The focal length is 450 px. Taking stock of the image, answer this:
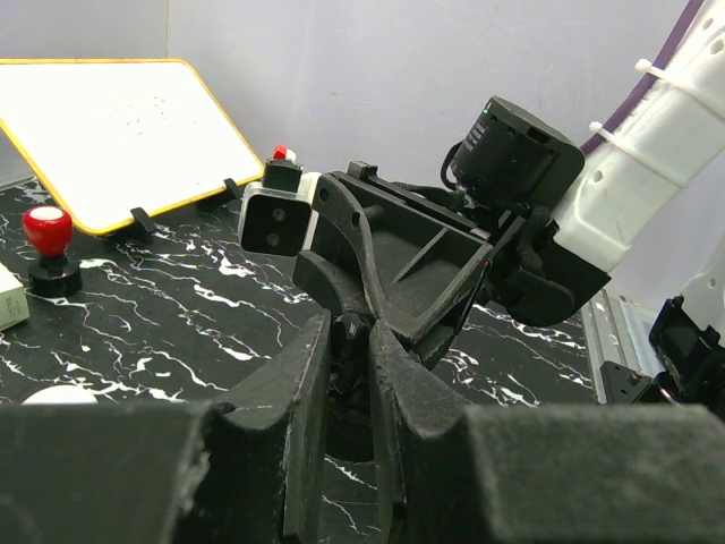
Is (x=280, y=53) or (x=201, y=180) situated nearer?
(x=201, y=180)

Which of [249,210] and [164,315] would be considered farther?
[164,315]

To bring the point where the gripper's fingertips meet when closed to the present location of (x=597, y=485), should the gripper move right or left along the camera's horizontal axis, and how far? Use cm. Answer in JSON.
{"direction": "right", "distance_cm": 1.8}

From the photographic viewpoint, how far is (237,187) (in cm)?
59.3

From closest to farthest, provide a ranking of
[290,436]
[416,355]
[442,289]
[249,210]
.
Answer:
[290,436] → [416,355] → [442,289] → [249,210]

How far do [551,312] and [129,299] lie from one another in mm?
366

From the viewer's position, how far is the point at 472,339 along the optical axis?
49.7cm

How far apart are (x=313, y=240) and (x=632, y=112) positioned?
8.37 inches

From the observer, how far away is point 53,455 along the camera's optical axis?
0.032m

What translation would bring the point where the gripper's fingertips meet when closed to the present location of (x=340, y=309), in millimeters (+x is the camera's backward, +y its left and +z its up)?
(-73, 5, 1)

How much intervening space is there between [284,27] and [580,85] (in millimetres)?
410

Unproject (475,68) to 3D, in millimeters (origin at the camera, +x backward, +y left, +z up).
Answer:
(-580, -159, 271)

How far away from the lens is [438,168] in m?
0.653

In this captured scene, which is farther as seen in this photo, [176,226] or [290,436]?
[176,226]

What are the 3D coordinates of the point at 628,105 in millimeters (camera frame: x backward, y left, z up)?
(-278, -174, 107)

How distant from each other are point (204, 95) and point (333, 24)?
213mm

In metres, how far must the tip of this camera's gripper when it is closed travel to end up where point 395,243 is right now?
0.085

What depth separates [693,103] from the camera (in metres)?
0.249

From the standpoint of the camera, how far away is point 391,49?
0.601m

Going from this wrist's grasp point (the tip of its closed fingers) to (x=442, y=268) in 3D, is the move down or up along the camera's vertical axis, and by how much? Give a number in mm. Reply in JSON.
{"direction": "up", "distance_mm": 22}

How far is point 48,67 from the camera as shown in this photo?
0.487m

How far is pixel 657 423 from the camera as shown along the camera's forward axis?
0.108 ft

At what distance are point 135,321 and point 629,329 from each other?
2.003 feet

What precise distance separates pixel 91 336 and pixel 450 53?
532mm

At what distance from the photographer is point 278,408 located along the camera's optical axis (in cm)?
7.5

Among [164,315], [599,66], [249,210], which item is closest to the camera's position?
[249,210]

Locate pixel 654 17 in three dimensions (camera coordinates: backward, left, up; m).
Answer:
(-0.499, -0.341, 0.292)
